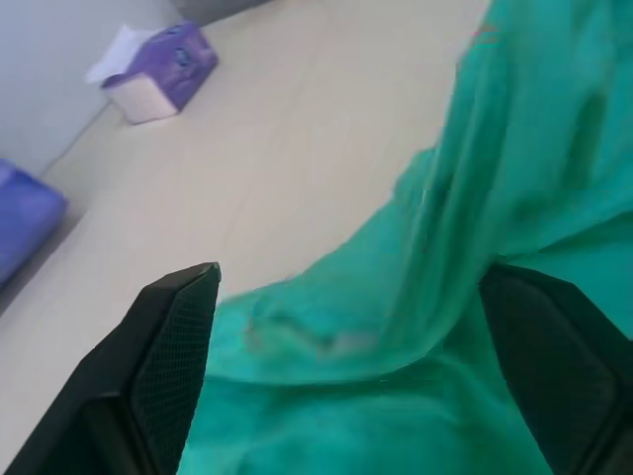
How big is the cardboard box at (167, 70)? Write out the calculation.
Actual size ≈ 15.0 cm
Opposite edges: (123, 113), (203, 37)
Apparent size = √((203 - 123)² + (113 - 37)²) = 110 px
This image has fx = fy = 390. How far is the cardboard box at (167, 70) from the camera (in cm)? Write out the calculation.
Distance from the camera = focal length · actual size / apparent size = 390 · 15.0 / 110 = 53.2 cm
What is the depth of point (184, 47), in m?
0.509
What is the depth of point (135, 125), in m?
0.564
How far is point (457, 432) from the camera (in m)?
0.100
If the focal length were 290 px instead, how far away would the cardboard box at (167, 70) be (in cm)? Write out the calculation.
Distance from the camera = focal length · actual size / apparent size = 290 · 15.0 / 110 = 39.5 cm
